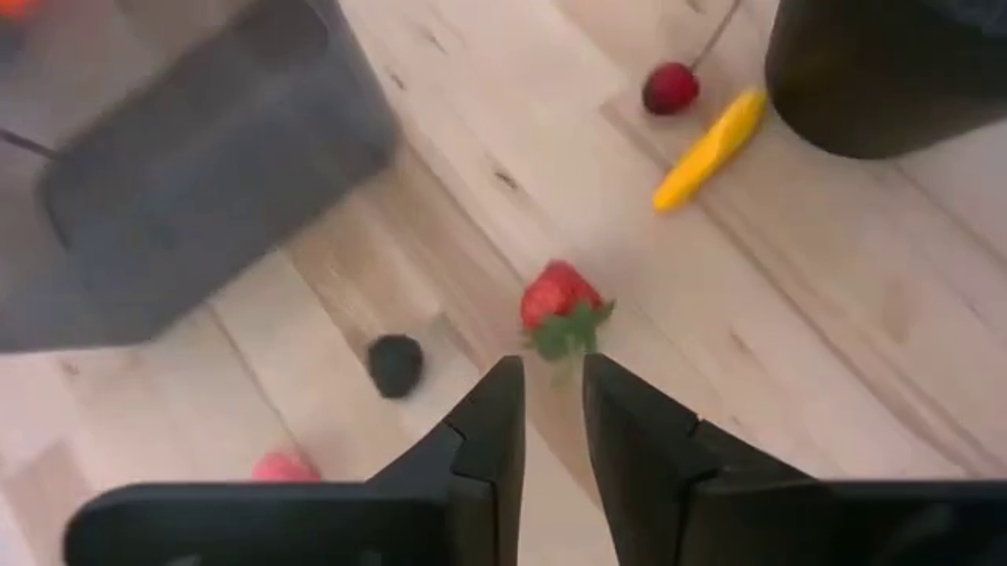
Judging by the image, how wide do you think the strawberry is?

37 mm.

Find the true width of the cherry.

23 mm.

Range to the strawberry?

191 mm.

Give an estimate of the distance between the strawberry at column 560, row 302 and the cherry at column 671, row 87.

105 mm.

